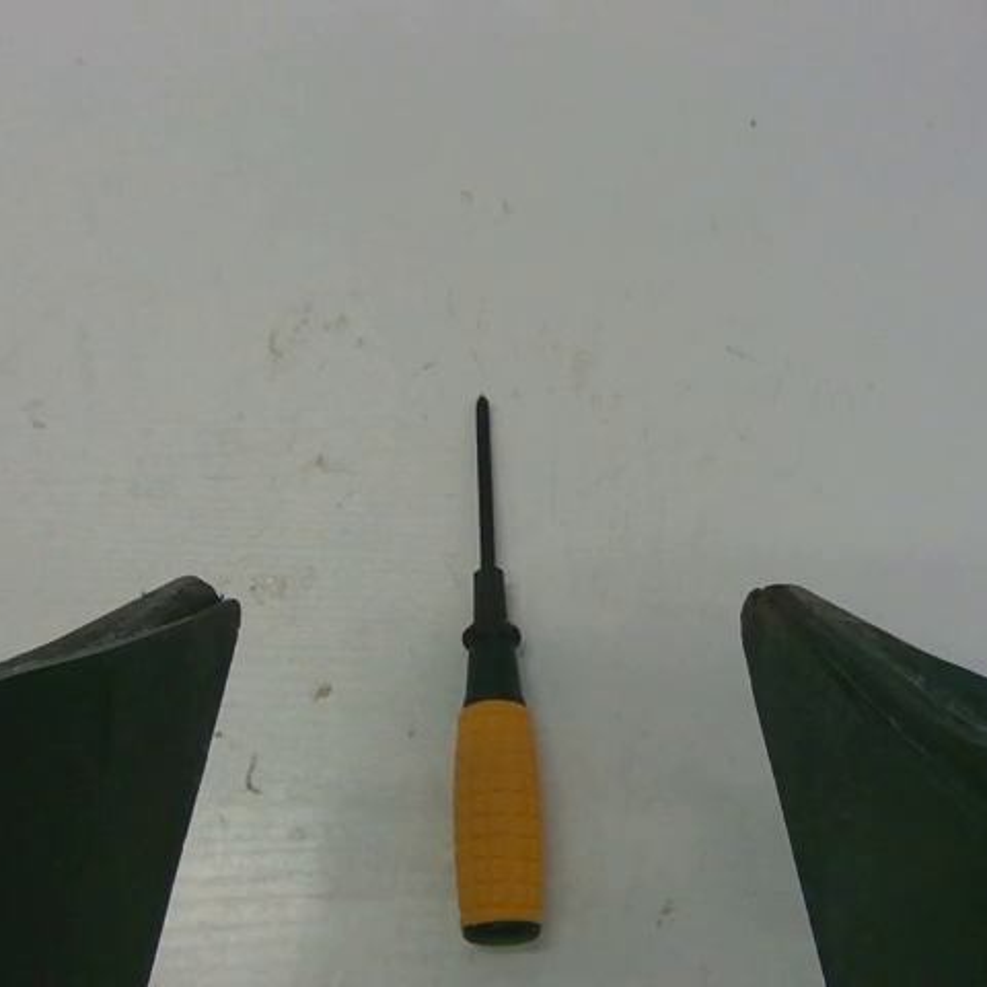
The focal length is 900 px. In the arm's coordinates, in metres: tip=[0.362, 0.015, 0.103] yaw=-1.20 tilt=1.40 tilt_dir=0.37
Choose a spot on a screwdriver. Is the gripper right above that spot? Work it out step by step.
Screwdriver: pixel (500, 854)
Going straight down, the gripper lands at: (480, 735)
Error right in the image ≈ 0.005 m
Error up in the image ≈ -0.029 m
Image right, in the arm's axes = (cos(yaw), sin(yaw)) = (cos(-1.20), sin(-1.20)) = (0.362, -0.932)
Image up, in the arm's axes = (-sin(yaw), cos(yaw)) = (0.932, 0.362)
Move = error right × image right + error up × image up = 0.005 × (0.362, -0.932) + (-0.029) × (0.932, 0.362) = (-0.025, -0.015) m
New position = tip + move = (0.362, 0.015) + (-0.025, -0.015) = (0.337, 0.000) m
Distance to move = √((-0.025)² + (-0.015)²) = 0.029 m
Lined up (within 0.02 m)? 0.029 ≥ 0.02, so no
